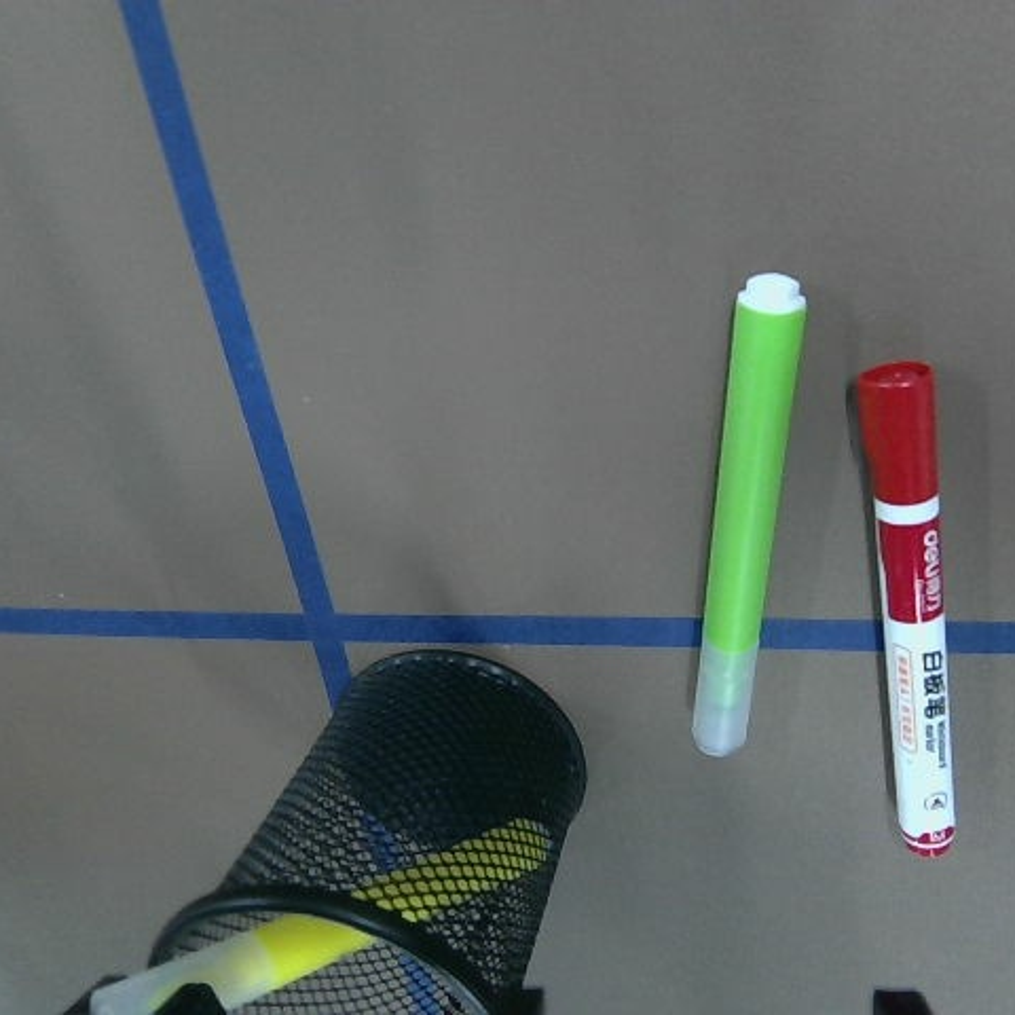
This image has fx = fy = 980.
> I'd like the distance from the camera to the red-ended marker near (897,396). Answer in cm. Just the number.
21.9
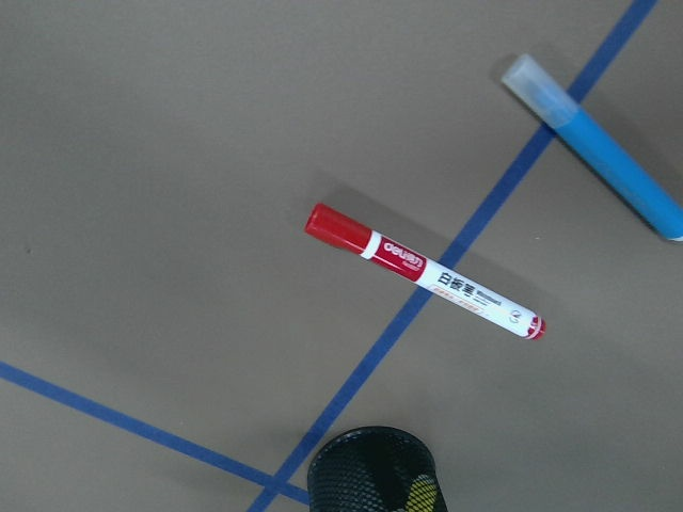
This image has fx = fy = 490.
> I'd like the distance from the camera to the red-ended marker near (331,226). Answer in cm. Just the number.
23.4
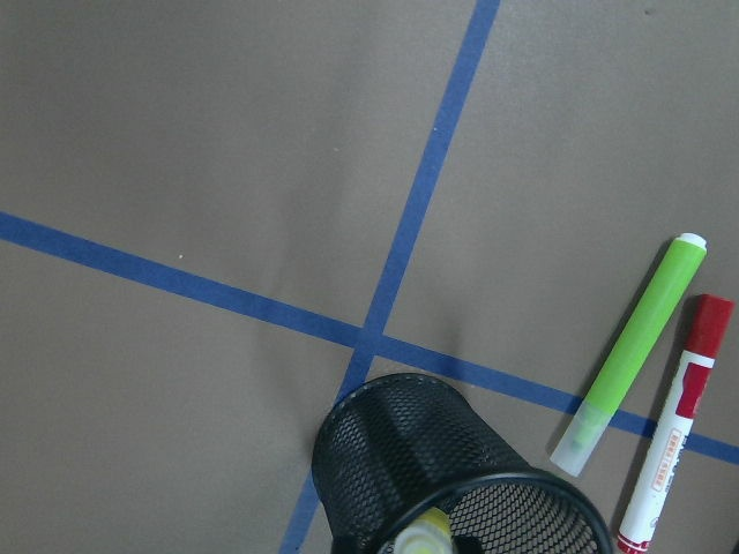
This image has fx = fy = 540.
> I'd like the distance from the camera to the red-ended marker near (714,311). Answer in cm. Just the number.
27.0
